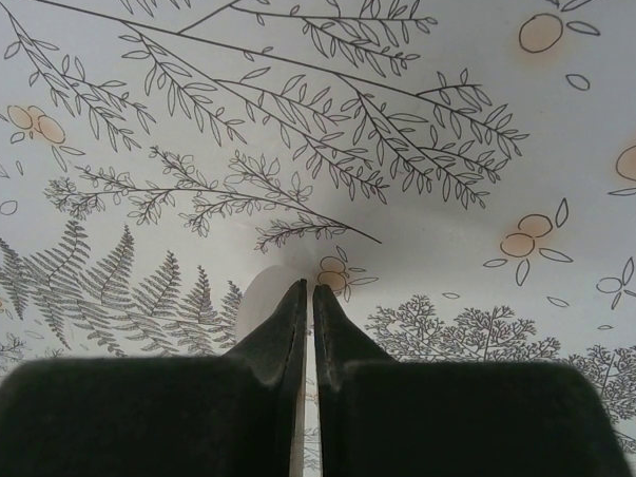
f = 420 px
[INFO] depth at the white bottle cap @ 251,307: 16.7cm
[INFO] distance camera to the spot at 396,237: 13.1cm
[INFO] real distance the spot at 263,25 to the white bottle cap @ 251,307: 10.4cm
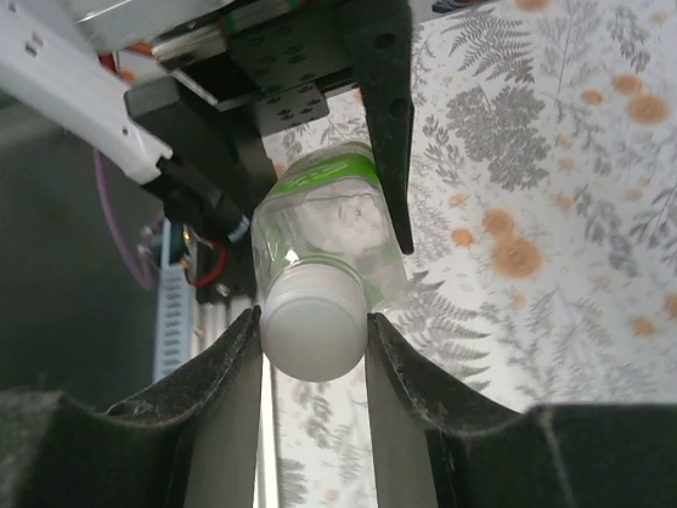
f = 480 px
[INFO] depth at the small round white plastic cap @ 315,327: 13.3cm
[INFO] distance camera to the spot at 137,65: 72.3cm
[INFO] real distance the spot at 627,116 to the small round white plastic cap @ 315,327: 52.3cm
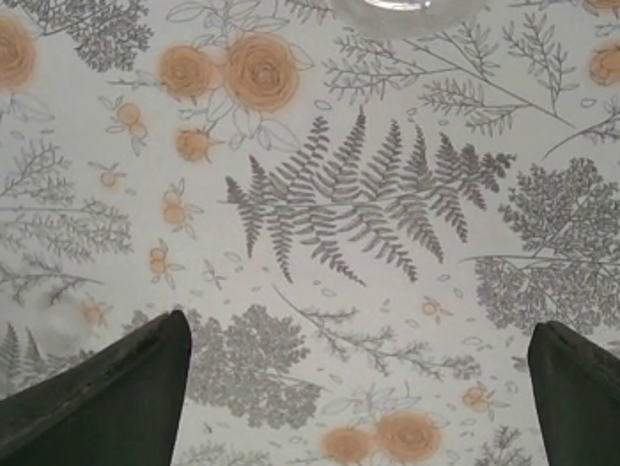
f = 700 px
[INFO] depth at the spot at 578,194: 35.1cm
[INFO] distance camera to the spot at 535,452: 41.7cm
[INFO] real distance the spot at 15,117 to the spot at 594,411: 38.4cm
